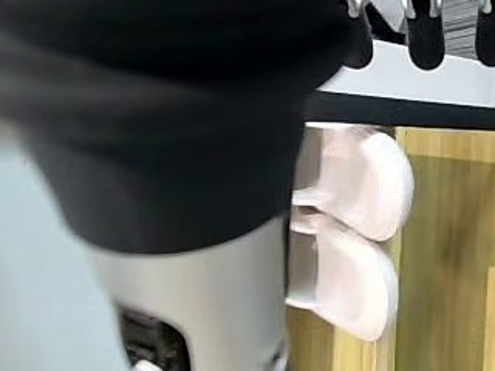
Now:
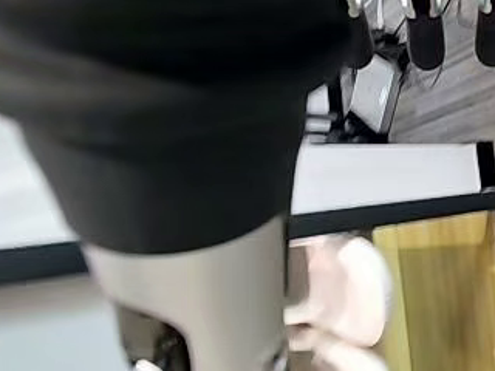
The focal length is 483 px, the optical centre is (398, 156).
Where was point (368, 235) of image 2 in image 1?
[391, 133]
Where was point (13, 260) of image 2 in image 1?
hidden
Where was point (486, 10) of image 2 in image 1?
on the gripper
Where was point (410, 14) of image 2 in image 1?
on the gripper
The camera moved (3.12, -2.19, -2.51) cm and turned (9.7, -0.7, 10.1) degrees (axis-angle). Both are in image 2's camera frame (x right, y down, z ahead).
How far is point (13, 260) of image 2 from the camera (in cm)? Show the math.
Match in image 1: hidden, so can't triangulate
Depth ≈ 29.4 cm
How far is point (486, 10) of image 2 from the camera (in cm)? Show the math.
Match in image 1: it moves with the camera, so can't triangulate
Depth ≈ 17.1 cm
